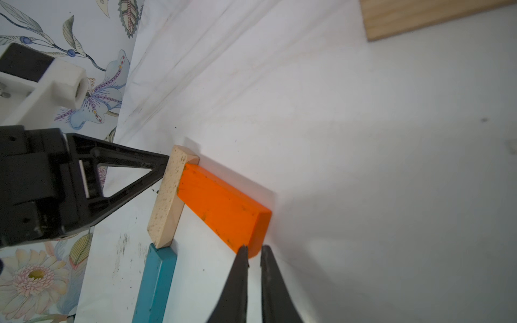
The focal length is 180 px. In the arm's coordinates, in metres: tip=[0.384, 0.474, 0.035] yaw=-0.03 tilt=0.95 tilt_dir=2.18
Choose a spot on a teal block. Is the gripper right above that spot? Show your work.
Teal block: at (157, 285)
Going straight down, the gripper lands at: (259, 255)
Offset right in the picture ≈ -0.109 m
Offset up in the picture ≈ -0.038 m
Picture right, in the arm's axes = (cos(yaw), sin(yaw)) = (cos(-0.03), sin(-0.03)) = (1.000, -0.030)
Picture up, in the arm's axes = (-sin(yaw), cos(yaw)) = (0.030, 1.000)
Move = offset right × picture right + offset up × picture up = -0.109 × (1.000, -0.030) + (-0.038) × (0.030, 1.000) = (-0.110, -0.035) m
New position = tip + move = (0.384, 0.474) + (-0.110, -0.035) = (0.274, 0.439) m
Distance to move = √((-0.110)² + (-0.035)²) = 0.115 m
Lined up (within 0.02 m)? 0.115 ≥ 0.02, so no
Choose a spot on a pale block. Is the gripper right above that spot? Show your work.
Pale block: at (170, 196)
Going straight down, the gripper lands at: (259, 255)
Offset right in the picture ≈ -0.096 m
Offset up in the picture ≈ 0.031 m
Picture right, in the arm's axes = (cos(yaw), sin(yaw)) = (cos(-0.03), sin(-0.03)) = (1.000, -0.030)
Picture up, in the arm's axes = (-sin(yaw), cos(yaw)) = (0.030, 1.000)
Move = offset right × picture right + offset up × picture up = -0.096 × (1.000, -0.030) + 0.031 × (0.030, 1.000) = (-0.095, 0.034) m
New position = tip + move = (0.384, 0.474) + (-0.095, 0.034) = (0.289, 0.508) m
Distance to move = √((-0.095)² + 0.034²) = 0.101 m
Lined up (within 0.02 m)? 0.101 ≥ 0.02, so no
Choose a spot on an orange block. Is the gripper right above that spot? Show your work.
Orange block: at (223, 207)
Going straight down, the gripper lands at: (259, 255)
Offset right in the picture ≈ -0.024 m
Offset up in the picture ≈ 0.023 m
Picture right, in the arm's axes = (cos(yaw), sin(yaw)) = (cos(-0.03), sin(-0.03)) = (1.000, -0.030)
Picture up, in the arm's axes = (-sin(yaw), cos(yaw)) = (0.030, 1.000)
Move = offset right × picture right + offset up × picture up = -0.024 × (1.000, -0.030) + 0.023 × (0.030, 1.000) = (-0.023, 0.024) m
New position = tip + move = (0.384, 0.474) + (-0.023, 0.024) = (0.361, 0.498) m
Distance to move = √((-0.023)² + 0.024²) = 0.033 m
Lined up (within 0.02 m)? 0.033 ≥ 0.02, so no
